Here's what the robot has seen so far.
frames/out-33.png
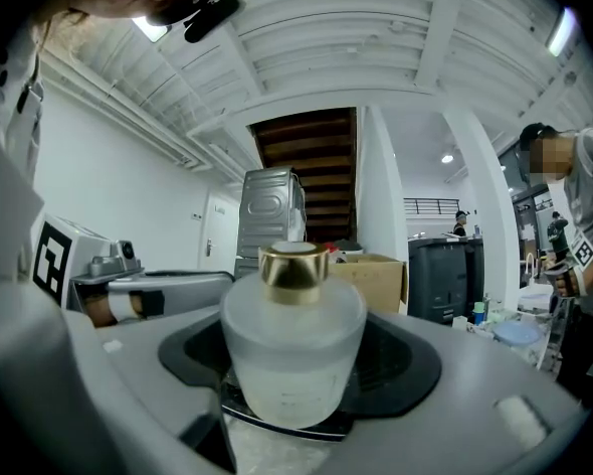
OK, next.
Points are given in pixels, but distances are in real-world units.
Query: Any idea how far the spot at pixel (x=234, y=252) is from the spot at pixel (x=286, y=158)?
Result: 2.41 m
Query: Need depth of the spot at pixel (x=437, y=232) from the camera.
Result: 4.86 m
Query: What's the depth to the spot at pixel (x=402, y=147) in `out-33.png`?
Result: 4.02 m
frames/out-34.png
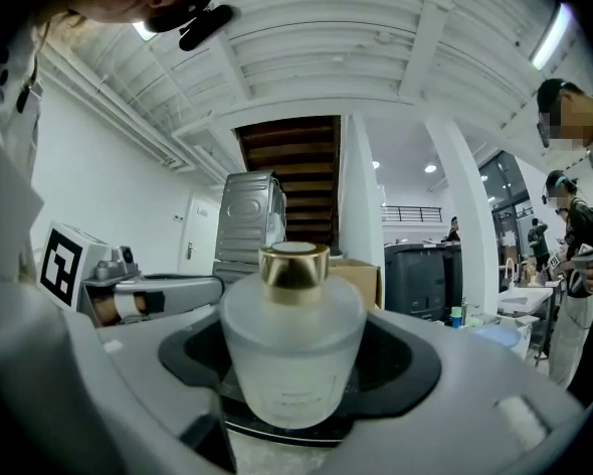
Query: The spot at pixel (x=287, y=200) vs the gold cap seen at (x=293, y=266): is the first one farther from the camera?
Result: Yes
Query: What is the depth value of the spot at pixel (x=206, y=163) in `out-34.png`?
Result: 1.99 m
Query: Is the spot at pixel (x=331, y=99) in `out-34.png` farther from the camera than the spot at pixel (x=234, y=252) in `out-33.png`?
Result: No
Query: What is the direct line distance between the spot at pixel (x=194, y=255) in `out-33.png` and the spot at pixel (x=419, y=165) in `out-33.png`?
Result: 7.68 m
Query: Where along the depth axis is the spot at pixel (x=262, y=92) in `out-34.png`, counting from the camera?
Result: 1.21 m
